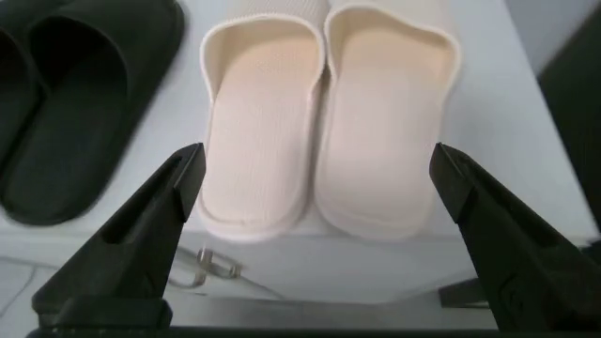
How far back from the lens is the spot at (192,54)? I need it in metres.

0.322

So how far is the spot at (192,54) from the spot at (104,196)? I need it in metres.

0.166

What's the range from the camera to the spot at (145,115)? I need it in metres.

0.298

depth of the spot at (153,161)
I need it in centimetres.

26.5

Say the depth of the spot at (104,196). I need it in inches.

10.1

